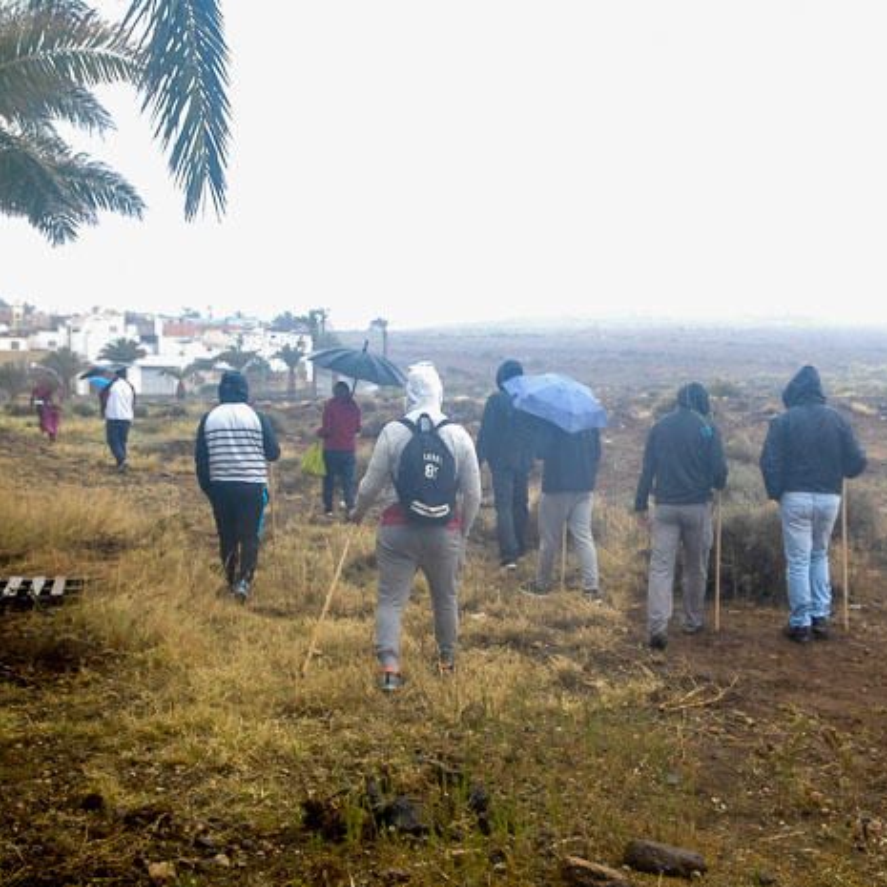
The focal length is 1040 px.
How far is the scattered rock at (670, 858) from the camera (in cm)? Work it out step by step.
Edges: (623, 852), (707, 868)
True span ~ 34.0 cm
Span in pixels = sqrt((707 - 623)**2 + (868 - 852)**2) = 86 px
Distance from the camera = focal length * true span / span in pixels = 1040 * 34.0 / 86 = 411.2 cm
